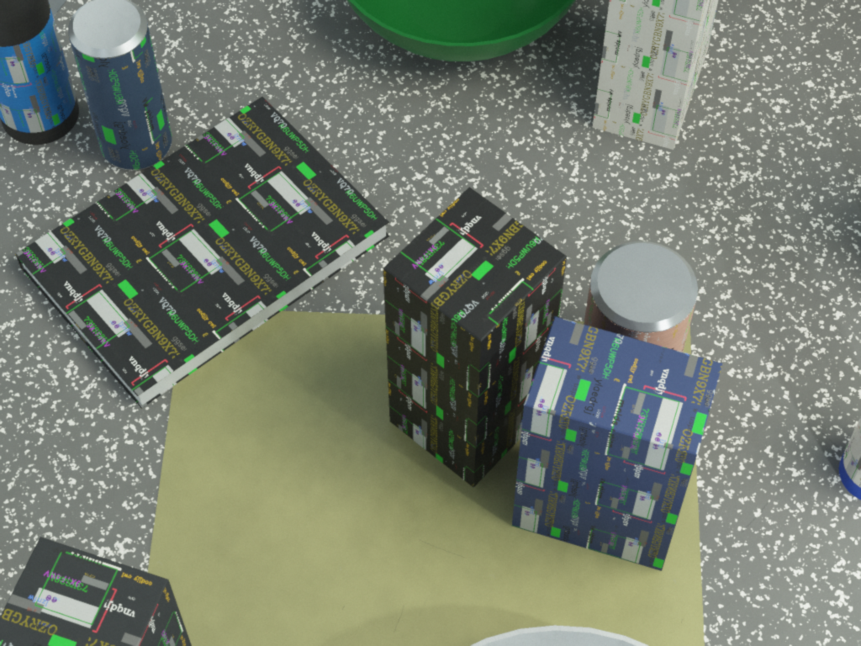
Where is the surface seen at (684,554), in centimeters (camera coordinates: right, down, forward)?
(16.1, 14.7, 106.6)

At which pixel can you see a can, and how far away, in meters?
[121, 82], 1.134 meters

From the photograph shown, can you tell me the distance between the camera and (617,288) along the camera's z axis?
102.5 cm

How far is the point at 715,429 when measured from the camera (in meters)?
1.113

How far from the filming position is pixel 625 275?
103.0 centimetres

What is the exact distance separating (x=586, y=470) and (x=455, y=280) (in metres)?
0.137

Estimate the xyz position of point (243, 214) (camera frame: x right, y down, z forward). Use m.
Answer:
(-0.132, -0.076, 1.180)

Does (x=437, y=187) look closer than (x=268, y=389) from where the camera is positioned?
No

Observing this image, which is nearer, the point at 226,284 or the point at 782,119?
the point at 226,284

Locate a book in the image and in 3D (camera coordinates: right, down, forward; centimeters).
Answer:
(202, 249), at (-15.9, -5.1, 116.5)

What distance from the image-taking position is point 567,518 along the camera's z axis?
40.94 inches

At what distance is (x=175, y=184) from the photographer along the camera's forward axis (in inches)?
47.00

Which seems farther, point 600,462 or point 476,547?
point 476,547

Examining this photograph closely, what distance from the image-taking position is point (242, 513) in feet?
3.547

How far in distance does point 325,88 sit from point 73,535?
394 millimetres

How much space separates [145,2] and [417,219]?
0.970 feet

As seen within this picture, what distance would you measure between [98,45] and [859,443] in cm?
55.7

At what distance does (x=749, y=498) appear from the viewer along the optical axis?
108.8 centimetres

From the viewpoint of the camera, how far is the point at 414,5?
1.299 metres
